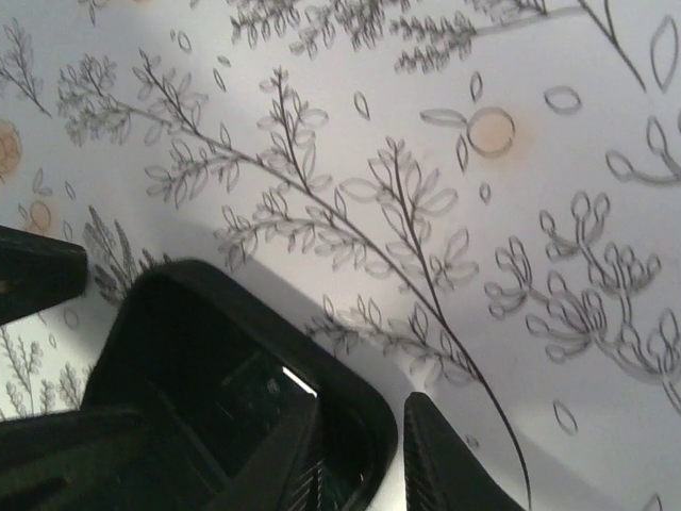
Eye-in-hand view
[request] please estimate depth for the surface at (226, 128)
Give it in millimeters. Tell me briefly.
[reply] Measured from the camera, the surface at (226, 128) is 112 millimeters away.
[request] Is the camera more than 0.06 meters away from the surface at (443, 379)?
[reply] yes
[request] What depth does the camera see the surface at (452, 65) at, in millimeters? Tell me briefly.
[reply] The range from the camera to the surface at (452, 65) is 91 millimeters.
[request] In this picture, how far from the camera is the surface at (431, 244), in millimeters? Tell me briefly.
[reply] Relative to the camera, the surface at (431, 244) sits at a depth of 96 millimeters.
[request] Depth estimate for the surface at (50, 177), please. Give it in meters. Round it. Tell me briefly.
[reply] Measured from the camera, the surface at (50, 177) is 0.14 meters away.
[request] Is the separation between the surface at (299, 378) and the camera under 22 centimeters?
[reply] yes
